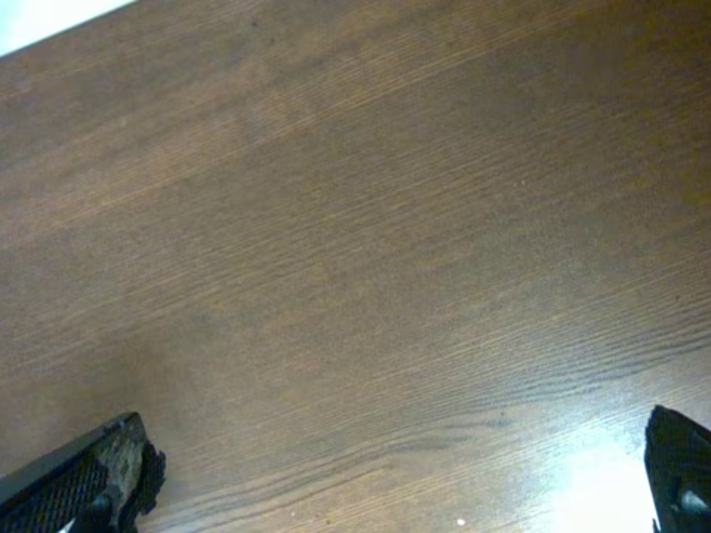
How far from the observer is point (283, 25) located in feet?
1.263

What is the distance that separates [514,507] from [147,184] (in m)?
0.386

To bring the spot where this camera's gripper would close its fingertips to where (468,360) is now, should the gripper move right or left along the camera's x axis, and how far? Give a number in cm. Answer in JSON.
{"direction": "right", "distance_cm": 8.4}

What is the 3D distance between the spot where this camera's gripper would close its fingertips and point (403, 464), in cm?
30.5

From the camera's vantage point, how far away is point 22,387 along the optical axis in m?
0.399

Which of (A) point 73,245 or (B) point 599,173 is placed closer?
(B) point 599,173

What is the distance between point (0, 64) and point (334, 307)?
338mm

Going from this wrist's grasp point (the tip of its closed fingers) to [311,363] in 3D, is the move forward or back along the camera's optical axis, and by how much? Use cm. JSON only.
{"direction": "forward", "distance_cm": 28.5}

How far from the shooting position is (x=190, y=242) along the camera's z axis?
38.9 cm

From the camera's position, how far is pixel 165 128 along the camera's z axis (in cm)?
39.2

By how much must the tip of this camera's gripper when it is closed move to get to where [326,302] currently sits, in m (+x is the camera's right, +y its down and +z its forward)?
(-0.027, -0.006, 0.284)

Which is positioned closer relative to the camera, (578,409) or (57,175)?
(578,409)

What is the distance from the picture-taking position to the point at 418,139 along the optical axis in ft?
1.229

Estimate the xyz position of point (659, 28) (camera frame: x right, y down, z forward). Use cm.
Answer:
(23.8, -18.6, 36.0)

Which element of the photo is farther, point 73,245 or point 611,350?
point 73,245

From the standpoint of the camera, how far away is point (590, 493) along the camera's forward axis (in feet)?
1.186

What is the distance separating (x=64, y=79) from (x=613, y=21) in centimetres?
44.3

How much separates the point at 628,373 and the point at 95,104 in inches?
18.68

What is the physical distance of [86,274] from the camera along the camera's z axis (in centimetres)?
39.6

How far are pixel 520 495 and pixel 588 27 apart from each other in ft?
1.213

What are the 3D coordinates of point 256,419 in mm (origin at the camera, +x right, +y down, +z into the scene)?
(-77, 121, 383)

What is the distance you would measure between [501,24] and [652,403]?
1.044 ft

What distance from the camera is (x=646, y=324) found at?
0.359 meters

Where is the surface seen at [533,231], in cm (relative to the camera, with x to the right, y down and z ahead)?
(13.9, -2.7, 36.6)

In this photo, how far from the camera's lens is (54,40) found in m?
0.400
